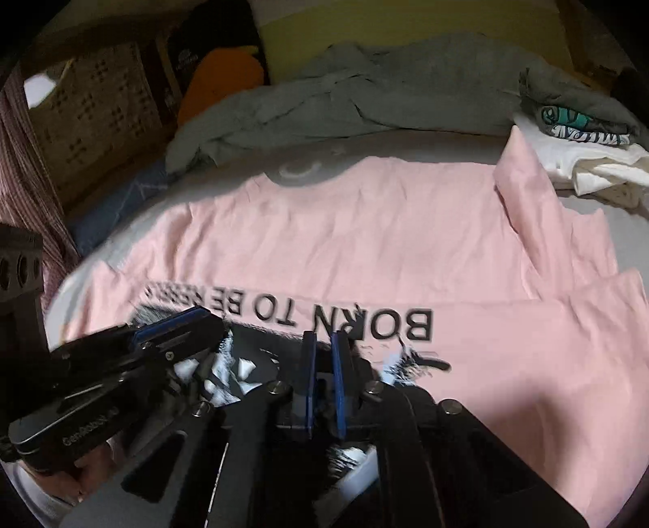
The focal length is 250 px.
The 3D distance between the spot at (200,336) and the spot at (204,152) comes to 68.5 cm.
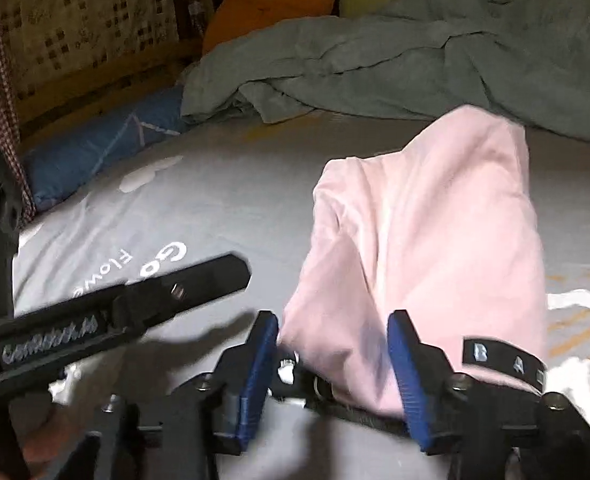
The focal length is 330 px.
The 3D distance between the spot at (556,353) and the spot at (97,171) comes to 70.1 cm.
